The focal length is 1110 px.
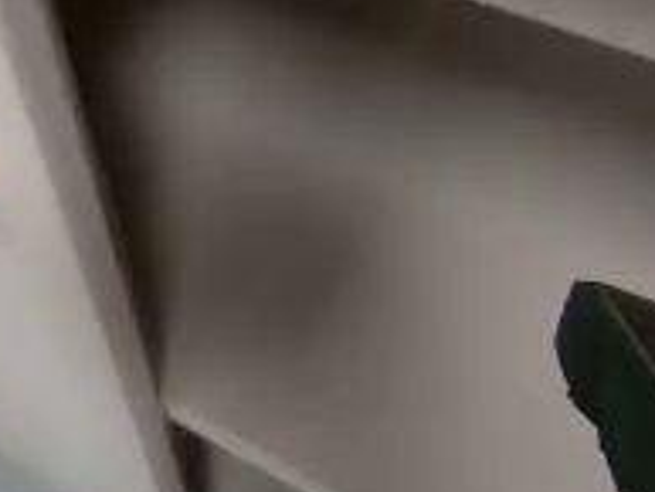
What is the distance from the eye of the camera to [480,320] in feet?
1.633

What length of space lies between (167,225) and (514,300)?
0.158 metres

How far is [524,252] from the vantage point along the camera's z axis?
1.692 ft

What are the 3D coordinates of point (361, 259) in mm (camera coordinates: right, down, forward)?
(13, 6, 516)

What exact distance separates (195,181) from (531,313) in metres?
0.165

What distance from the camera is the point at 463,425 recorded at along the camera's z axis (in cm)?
47.1

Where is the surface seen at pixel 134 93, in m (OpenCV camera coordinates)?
(-0.098, -0.078, 0.566)

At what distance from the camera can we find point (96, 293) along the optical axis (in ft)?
1.295

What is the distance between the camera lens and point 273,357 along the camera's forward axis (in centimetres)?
49.0

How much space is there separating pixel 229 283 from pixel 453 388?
0.109 metres

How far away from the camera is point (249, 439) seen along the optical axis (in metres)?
0.469

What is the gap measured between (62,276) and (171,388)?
0.114 m

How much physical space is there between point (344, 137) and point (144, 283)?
12.1 centimetres

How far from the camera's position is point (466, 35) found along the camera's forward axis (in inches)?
22.96

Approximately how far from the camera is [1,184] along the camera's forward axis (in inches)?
13.63

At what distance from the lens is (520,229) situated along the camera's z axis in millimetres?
524

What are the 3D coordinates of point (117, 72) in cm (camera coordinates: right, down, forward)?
(-10.8, -9.0, 57.2)

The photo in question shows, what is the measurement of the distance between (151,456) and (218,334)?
0.068m
